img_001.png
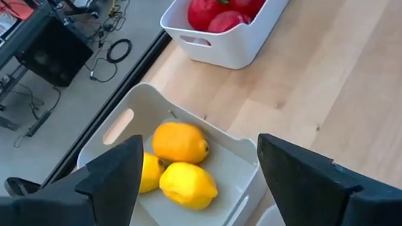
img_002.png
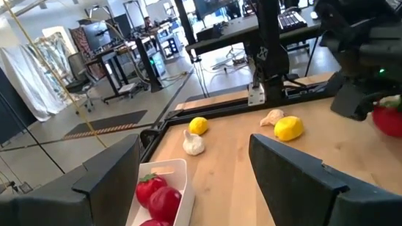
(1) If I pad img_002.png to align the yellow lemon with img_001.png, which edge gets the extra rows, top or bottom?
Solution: Top
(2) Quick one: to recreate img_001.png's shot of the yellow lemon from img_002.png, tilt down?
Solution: No
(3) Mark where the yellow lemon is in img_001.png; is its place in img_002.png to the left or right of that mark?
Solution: Right
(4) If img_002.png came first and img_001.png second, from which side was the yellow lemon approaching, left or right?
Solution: Right
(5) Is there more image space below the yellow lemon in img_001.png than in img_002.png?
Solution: No
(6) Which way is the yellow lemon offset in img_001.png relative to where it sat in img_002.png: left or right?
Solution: Left
